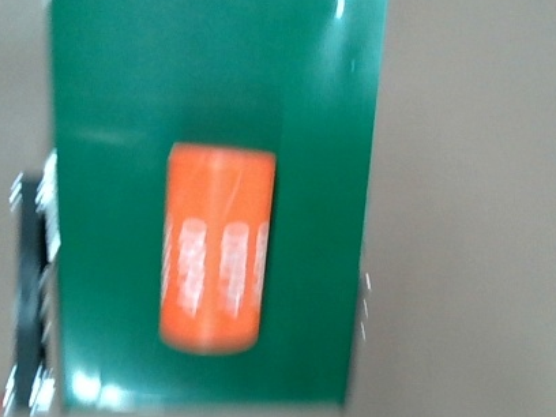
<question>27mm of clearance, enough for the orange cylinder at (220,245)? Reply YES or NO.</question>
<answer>NO</answer>
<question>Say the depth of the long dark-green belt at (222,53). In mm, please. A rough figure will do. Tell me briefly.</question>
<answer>The depth of the long dark-green belt at (222,53) is 237mm.</answer>
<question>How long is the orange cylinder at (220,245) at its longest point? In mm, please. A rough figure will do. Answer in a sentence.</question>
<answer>Based on the photo, the length of the orange cylinder at (220,245) is estimated at 100mm.</answer>
